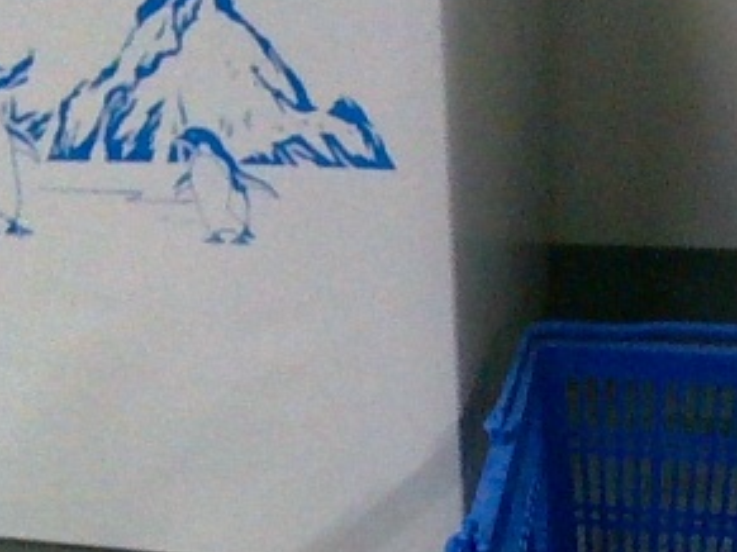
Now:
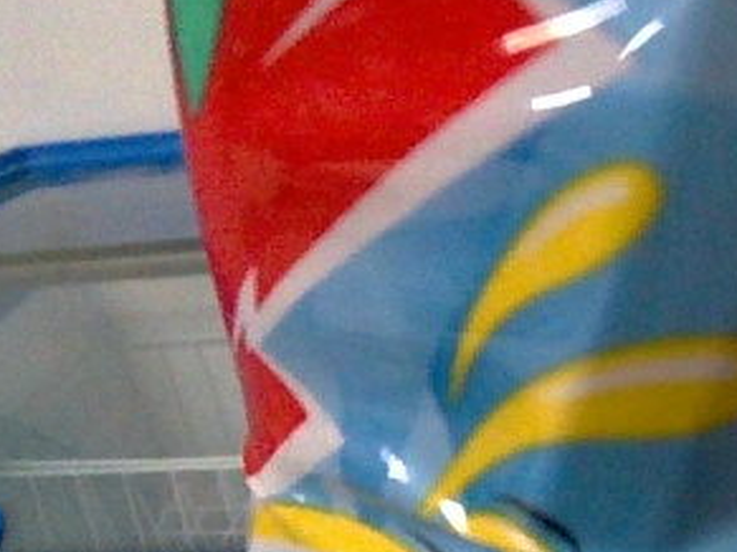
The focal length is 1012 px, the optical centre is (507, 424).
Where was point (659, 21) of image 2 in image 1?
out of view
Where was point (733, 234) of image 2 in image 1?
out of view
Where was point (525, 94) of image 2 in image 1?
out of view
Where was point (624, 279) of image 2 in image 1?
out of view
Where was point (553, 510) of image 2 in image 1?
out of view
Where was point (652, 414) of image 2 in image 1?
out of view
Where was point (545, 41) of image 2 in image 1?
out of view
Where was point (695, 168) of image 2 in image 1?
out of view
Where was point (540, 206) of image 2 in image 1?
out of view
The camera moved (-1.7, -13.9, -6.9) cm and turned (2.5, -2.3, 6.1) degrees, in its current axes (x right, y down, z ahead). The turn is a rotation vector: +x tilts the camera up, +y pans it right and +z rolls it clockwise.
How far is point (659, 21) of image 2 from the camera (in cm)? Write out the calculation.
Same point in image 1: out of view, so can't triangulate
Estimated depth ≈ 6.2 cm
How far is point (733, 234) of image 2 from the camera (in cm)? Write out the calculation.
Same point in image 1: out of view, so can't triangulate
Estimated depth ≈ 6.5 cm
